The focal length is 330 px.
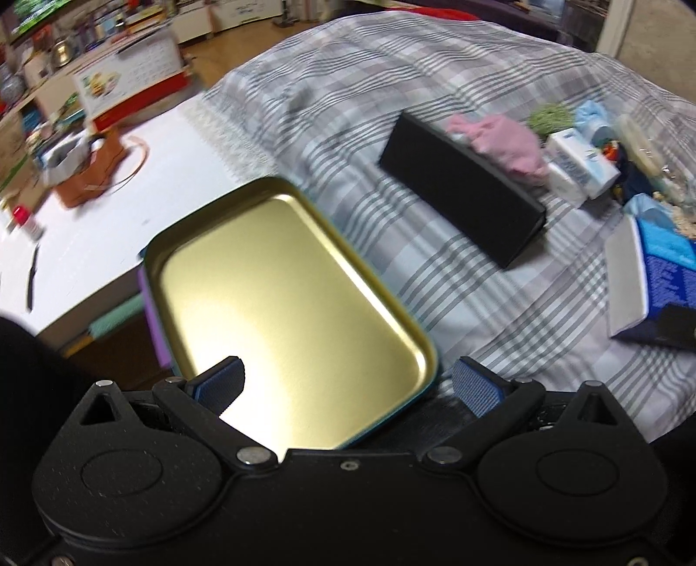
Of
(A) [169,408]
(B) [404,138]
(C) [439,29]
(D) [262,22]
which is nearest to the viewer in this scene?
(A) [169,408]

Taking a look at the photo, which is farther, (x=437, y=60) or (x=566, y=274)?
(x=437, y=60)

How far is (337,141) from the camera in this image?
13.49 inches

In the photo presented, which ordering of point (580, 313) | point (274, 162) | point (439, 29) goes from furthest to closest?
1. point (439, 29)
2. point (274, 162)
3. point (580, 313)

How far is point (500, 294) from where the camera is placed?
0.787 feet

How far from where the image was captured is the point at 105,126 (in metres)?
0.507

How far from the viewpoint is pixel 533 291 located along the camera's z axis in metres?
0.234

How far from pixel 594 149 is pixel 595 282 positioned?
0.138 metres

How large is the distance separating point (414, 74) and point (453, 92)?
6.3cm

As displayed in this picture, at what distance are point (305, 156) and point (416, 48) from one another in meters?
0.299

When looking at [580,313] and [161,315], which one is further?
[161,315]

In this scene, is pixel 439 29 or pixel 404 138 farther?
pixel 439 29

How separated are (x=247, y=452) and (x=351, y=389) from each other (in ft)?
0.723

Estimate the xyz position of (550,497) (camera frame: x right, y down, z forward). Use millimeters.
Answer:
(36, 39, 41)

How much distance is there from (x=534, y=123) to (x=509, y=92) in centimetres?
12.2

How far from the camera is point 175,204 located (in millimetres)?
413

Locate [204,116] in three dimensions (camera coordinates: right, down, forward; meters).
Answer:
(-0.285, -0.323, 0.523)

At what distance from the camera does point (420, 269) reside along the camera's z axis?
0.274 meters

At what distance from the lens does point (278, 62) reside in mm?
469

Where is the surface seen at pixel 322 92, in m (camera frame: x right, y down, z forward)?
(-0.040, -0.262, 0.389)

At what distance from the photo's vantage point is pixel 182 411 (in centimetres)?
7.3

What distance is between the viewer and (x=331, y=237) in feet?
1.115

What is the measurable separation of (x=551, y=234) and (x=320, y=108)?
0.305 metres
